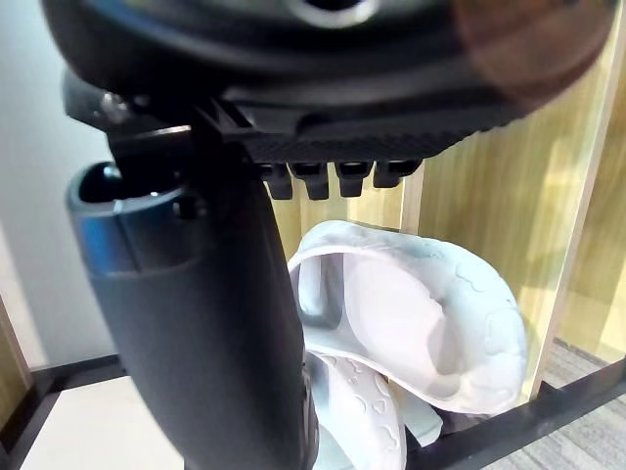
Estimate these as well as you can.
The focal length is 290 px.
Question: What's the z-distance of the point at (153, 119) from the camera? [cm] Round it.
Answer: The camera is 5 centimetres from the point at (153, 119).

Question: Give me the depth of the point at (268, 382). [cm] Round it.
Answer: It's about 7 centimetres away.

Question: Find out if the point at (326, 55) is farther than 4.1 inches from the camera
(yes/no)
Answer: no

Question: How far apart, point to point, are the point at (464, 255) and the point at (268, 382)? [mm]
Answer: roughly 153 millimetres

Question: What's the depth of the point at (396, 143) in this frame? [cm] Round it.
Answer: Roughly 7 centimetres.

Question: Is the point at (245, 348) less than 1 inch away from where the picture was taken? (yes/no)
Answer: no

